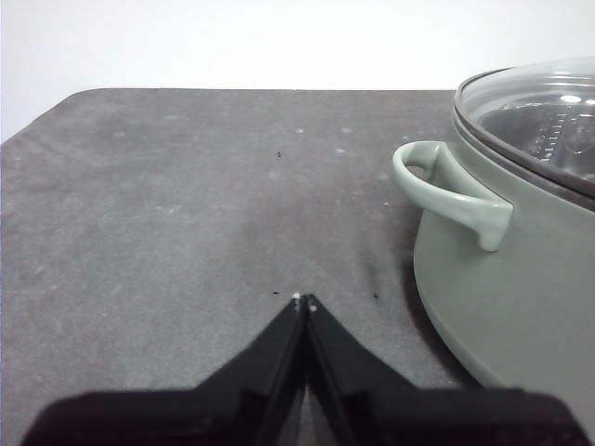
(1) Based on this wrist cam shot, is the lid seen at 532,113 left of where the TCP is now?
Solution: no
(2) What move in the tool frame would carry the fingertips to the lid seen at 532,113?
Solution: 6.2 inches to the right, 1.6 inches up and 7.4 inches forward
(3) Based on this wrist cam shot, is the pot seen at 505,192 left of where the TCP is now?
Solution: no
